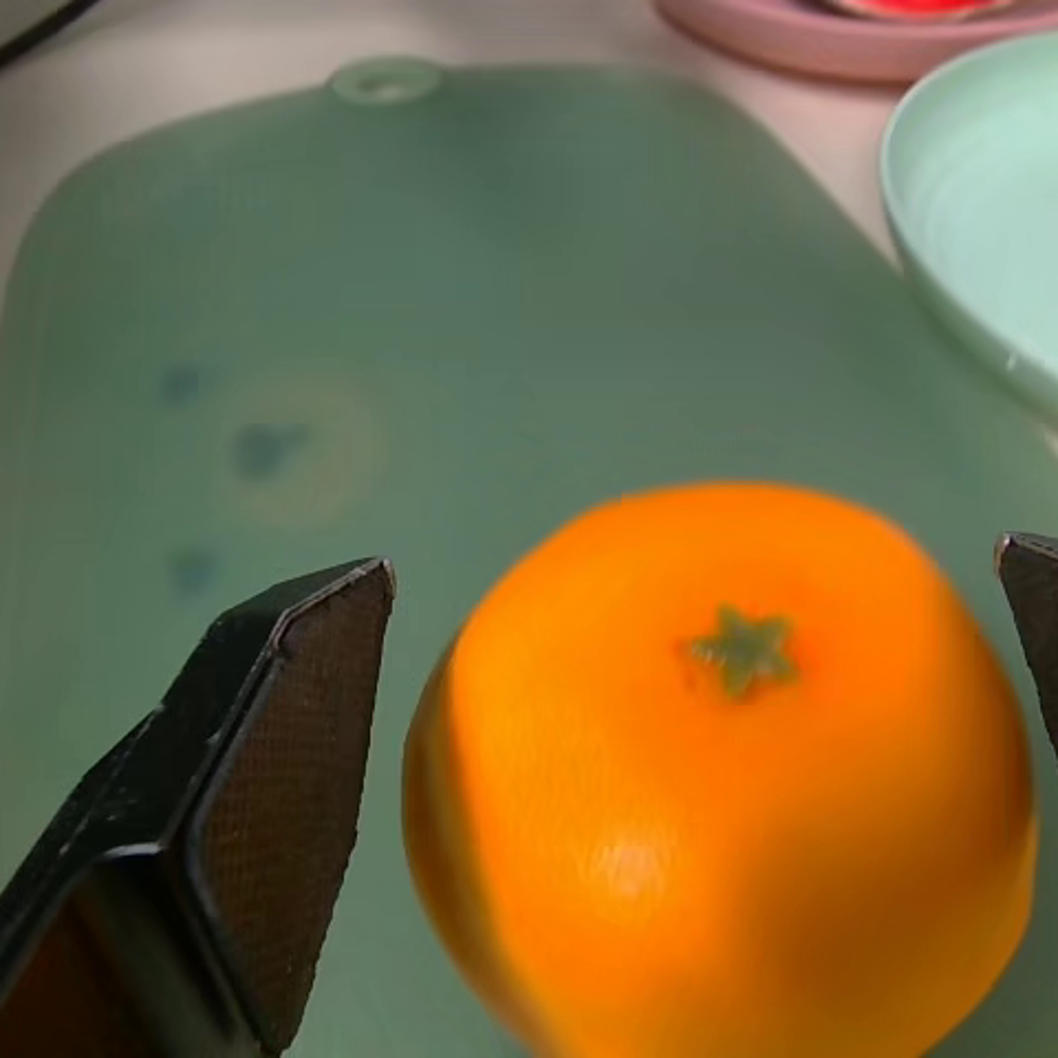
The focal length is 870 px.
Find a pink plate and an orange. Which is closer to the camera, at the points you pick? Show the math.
Pink plate: pixel (785, 34), depth ≈ 27.6 cm
Orange: pixel (717, 787), depth ≈ 7.6 cm
Depths: 7.6 < 27.6
Closer: orange
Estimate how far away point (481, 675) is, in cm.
8.8
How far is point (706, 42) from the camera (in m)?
0.293
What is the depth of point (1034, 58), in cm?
26.9
